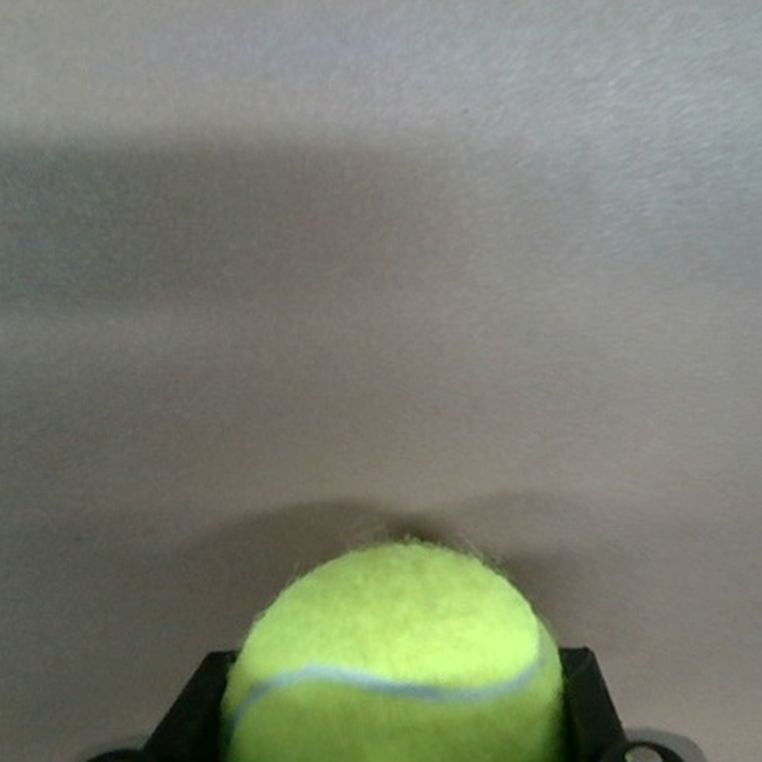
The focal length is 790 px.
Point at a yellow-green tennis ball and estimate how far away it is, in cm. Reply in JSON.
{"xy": [395, 700], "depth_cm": 12.1}
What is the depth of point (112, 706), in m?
0.174
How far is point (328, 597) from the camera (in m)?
0.136
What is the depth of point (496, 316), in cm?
15.8
